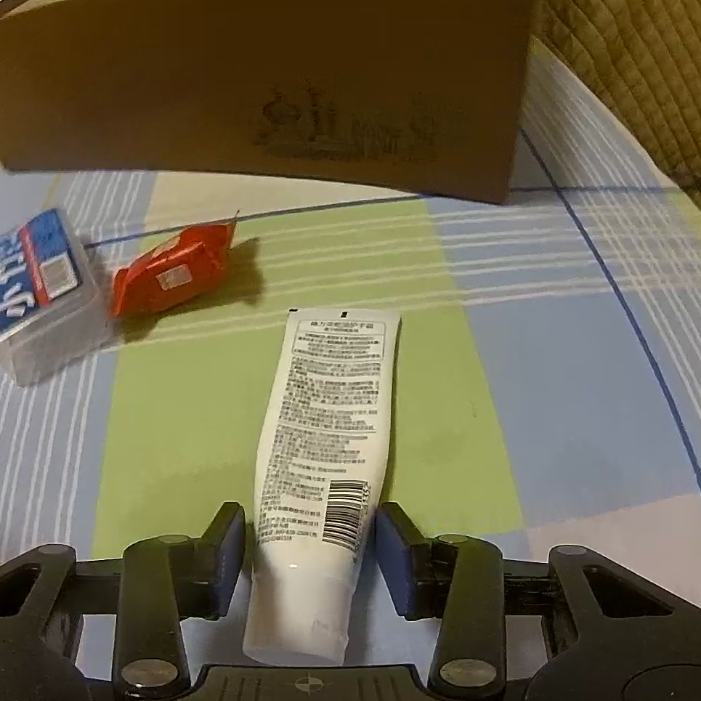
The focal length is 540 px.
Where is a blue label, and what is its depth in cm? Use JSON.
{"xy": [28, 265], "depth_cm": 22.2}
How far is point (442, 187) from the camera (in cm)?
25.6
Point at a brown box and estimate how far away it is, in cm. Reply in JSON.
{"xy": [343, 42], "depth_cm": 20.1}
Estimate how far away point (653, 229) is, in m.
0.235
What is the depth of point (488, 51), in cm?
18.5
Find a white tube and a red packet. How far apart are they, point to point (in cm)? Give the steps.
White tube: at (323, 449), depth ≈ 15.5 cm
Red packet: at (190, 262), depth ≈ 21.6 cm
Gap in the image plane ≈ 8.7 cm
Depth gap = 21.6 − 15.5 = 6.1 cm
Total distance = √(gap in the image plane² + depth gap²) = √(8.7² + 6.1²) = 10.6 cm
